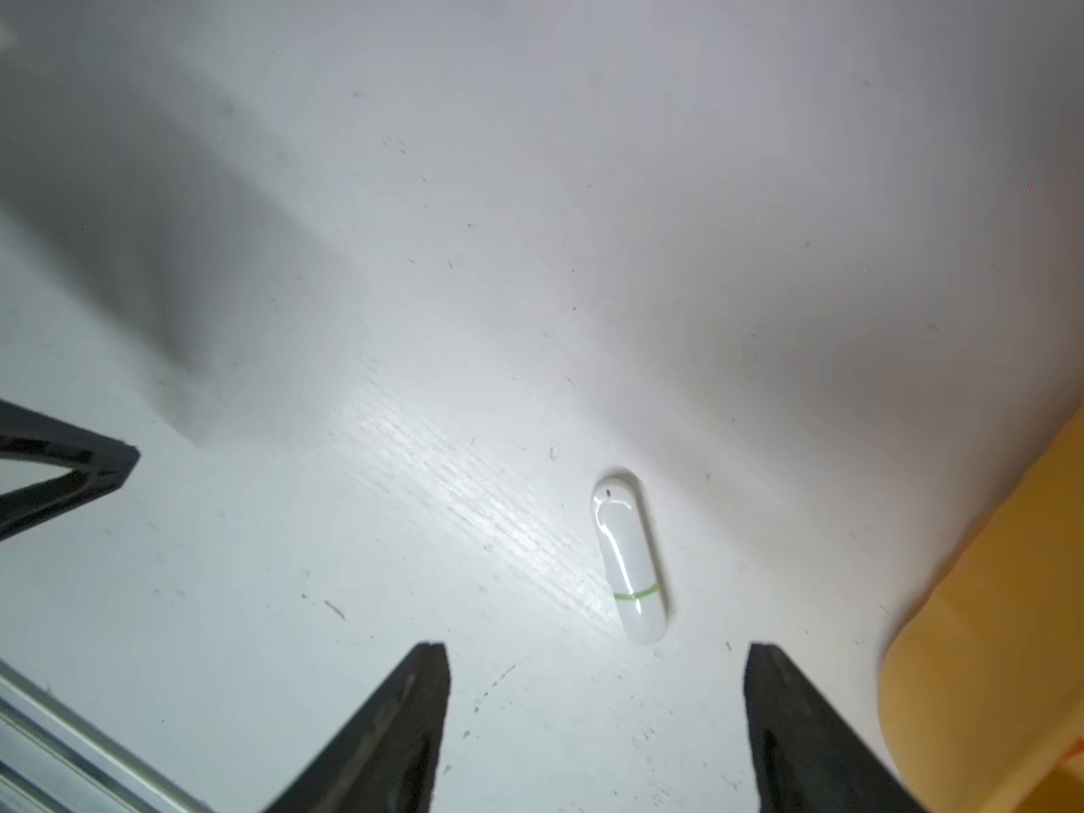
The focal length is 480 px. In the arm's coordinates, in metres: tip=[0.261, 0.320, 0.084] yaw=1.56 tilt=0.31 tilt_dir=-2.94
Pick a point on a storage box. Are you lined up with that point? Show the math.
Storage box: pixel (1080, 529)
Spot straight below the gripper: (598, 520)
Error right in the image ≈ 0.126 m
Error up in the image ≈ 0.015 m
Image right, in the arm's axes = (cos(yaw), sin(yaw)) = (cos(1.56), sin(1.56)) = (0.011, 1.000)
Image up, in the arm's axes = (-sin(yaw), cos(yaw)) = (-1.000, 0.011)
Move = error right · image right + error up · image up = 0.126 · (0.011, 1.000) + 0.015 · (-1.000, 0.011) = (-0.014, 0.126) m
Goal = tip + move = (0.261, 0.320) + (-0.014, 0.126) = (0.247, 0.446) m
Length of the move = √((-0.014)² + 0.126²) = 0.127 m
Lined up (within 0.02 m)? 0.127 ≥ 0.02, so no
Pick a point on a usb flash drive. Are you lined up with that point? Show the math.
Usb flash drive: pixel (628, 558)
Spot straight below the gripper: (598, 520)
Error right in the image ≈ 0.010 m
Error up in the image ≈ -0.013 m
Image right, in the arm's axes = (cos(yaw), sin(yaw)) = (cos(1.56), sin(1.56)) = (0.011, 1.000)
Image up, in the arm's axes = (-sin(yaw), cos(yaw)) = (-1.000, 0.011)
Move = error right · image right + error up · image up = 0.010 · (0.011, 1.000) + (-0.013) · (-1.000, 0.011) = (0.013, 0.010) m
Goal = tip + move = (0.261, 0.320) + (0.013, 0.010) = (0.274, 0.330) m
Length of the move = √(0.013² + 0.010²) = 0.016 m
Lined up (within 0.02 m)? 0.016 < 0.02, so yes
